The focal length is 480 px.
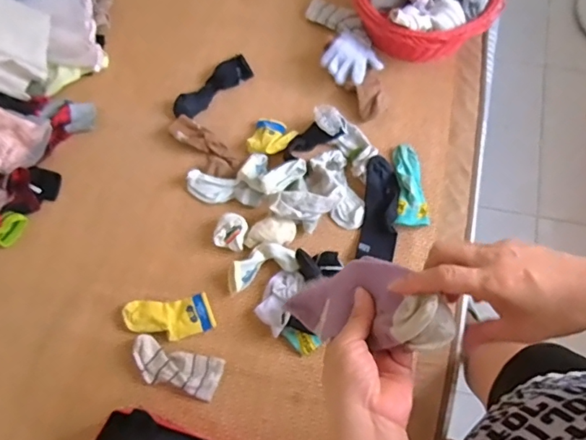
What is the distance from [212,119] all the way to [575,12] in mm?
1235

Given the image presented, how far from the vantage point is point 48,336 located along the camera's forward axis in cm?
83.2

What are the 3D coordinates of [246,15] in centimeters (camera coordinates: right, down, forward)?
(-9.6, -42.6, 100.9)

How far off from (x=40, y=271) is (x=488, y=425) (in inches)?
30.54

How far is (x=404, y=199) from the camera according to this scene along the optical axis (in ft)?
2.781

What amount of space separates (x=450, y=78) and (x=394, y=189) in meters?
0.270

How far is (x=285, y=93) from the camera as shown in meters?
0.965

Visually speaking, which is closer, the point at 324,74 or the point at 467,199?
the point at 467,199

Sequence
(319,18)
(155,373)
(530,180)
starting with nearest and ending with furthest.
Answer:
(155,373) → (319,18) → (530,180)

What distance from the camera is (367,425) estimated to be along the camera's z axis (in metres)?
0.347

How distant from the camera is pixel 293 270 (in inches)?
32.40

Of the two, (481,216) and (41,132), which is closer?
(41,132)

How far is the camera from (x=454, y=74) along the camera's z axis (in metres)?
0.957

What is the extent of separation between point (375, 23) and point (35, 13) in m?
0.665

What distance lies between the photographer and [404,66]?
96.8cm

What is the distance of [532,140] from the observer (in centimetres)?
138.4

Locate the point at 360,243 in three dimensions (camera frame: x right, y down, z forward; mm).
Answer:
(118, 41, 853)

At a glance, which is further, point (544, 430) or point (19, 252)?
point (19, 252)

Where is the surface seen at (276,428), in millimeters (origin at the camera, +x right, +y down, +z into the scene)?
(-26, 331, 768)

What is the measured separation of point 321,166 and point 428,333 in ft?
1.798

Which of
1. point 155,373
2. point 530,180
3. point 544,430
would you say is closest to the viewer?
point 544,430

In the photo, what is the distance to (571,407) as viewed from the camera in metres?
0.372

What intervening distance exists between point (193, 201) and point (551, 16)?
127.5cm
